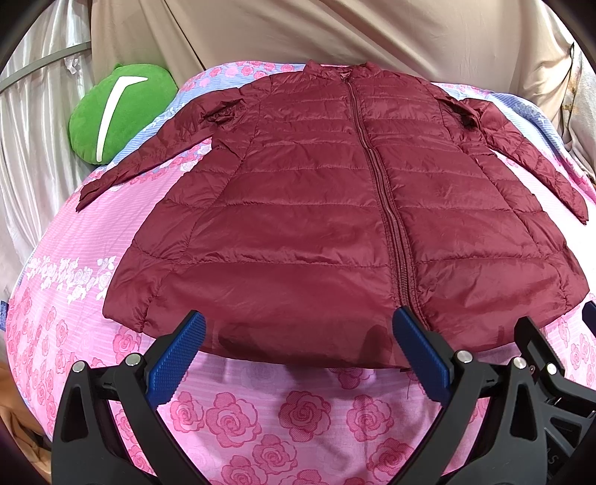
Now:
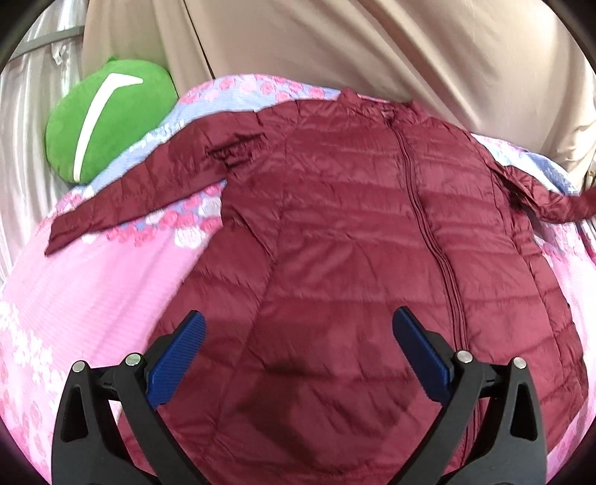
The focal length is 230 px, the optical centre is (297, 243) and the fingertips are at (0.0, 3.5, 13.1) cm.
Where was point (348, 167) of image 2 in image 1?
[305, 111]
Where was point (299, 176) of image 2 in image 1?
[268, 121]
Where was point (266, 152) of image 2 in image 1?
[245, 110]
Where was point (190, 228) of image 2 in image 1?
[191, 161]
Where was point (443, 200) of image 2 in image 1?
[385, 122]
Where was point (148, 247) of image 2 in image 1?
[161, 178]
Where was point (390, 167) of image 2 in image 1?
[339, 106]
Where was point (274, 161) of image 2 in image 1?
[250, 115]
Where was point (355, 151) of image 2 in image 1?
[311, 100]
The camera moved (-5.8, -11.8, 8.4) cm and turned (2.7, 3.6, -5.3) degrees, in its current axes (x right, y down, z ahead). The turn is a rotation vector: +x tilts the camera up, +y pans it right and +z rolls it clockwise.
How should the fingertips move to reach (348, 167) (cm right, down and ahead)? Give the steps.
In image 1: (305, 111)
Lens distortion: significant, but it mostly cancels in the depth
Corrected for the turn = (305, 111) rotated by (-2.7, -3.6, 5.3) degrees = (302, 126)
Parallax in x = 302 - 348 = -46 px
Pixels from centre = 302 - 297 = 5 px
Depth = (focal length * move right - pixels from centre * move ahead) / parallax = (230 * (-5.8) - 5 * 8.4) / (-46) = (-1334 - 42) / (-46) = -1376 / (-46) = 29.9 cm
Right of the camera: about 7.1 cm
Down from the camera: about -10.5 cm
From the fingertips = (right, down, depth) - fingertips = (7.1, -10.5, 29.9) - (0.0, 3.5, 13.1) = (7.1, -14.0, 16.8) cm
Between the fingers? no
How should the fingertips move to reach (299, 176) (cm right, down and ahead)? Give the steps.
In image 1: (268, 121)
Lens distortion: too large to triangulate
Depth: about 28.6 cm
Right of the camera: about 0.3 cm
Down from the camera: about -8.7 cm
From the fingertips = (right, down, depth) - fingertips = (0.3, -8.7, 28.6) - (0.0, 3.5, 13.1) = (0.3, -12.2, 15.5) cm
Between the fingers? no
